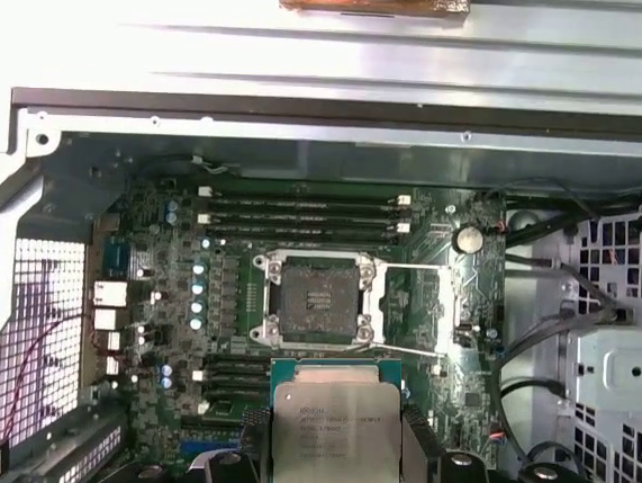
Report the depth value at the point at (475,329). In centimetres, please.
33.6cm
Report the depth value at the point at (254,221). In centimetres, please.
34.2cm
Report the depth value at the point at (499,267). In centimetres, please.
35.1cm
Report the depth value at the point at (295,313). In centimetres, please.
34.0cm
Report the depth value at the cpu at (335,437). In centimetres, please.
15.0cm
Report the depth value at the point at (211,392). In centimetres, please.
33.3cm
